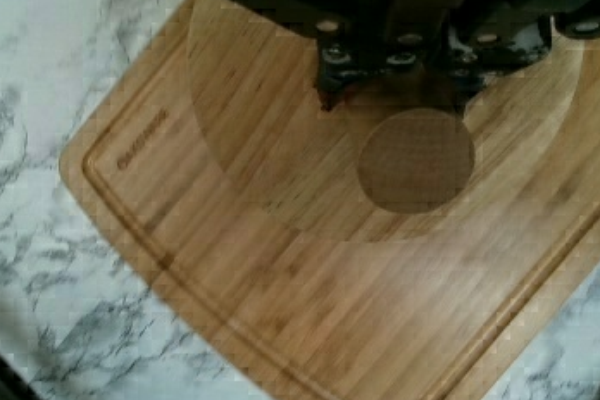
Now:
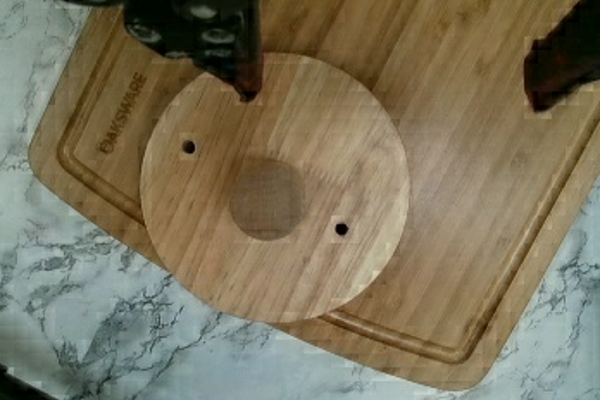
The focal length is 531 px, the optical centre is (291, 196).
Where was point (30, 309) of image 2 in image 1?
[29, 289]
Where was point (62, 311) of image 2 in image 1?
[54, 298]
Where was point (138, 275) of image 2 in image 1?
[123, 282]
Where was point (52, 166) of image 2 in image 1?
[76, 169]
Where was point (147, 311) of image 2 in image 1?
[122, 316]
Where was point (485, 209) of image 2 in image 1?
[449, 292]
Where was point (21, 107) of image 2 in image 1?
[70, 120]
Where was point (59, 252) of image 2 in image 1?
[65, 246]
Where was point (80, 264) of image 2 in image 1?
[79, 261]
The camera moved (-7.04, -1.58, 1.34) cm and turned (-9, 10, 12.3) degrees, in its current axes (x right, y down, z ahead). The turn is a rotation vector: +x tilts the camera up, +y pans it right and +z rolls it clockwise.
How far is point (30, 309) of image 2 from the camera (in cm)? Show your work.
In image 1: (29, 289)
Lens distortion: small
Corrected for the turn = (29, 289) rotated by (9, -10, -12.3) degrees = (-69, 279)
Shift in x = -69 - 30 = -99 px
Pixels from centre = -69 - 291 = -360 px
Depth = (focal length * move right - pixels from centre * move ahead) / shift = (531 * (-7.04) - (-360) * 1.34) / (-99) = (-3738.24 - (-482.4)) / (-99) = -3255.84 / (-99) = 32.9 cm
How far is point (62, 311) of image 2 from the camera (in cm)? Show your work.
In image 1: (54, 298)
Lens distortion: small
Corrected for the turn = (54, 298) rotated by (9, -10, -12.3) degrees = (-38, 281)
Shift in x = -38 - 62 = -100 px
Pixels from centre = -38 - 291 = -329 px
Depth = (focal length * move right - pixels from centre * move ahead) / shift = (531 * (-7.04) - (-329) * 1.34) / (-100) = (-3738.24 - (-440.86)) / (-100) = -3297.38 / (-100) = 33.0 cm
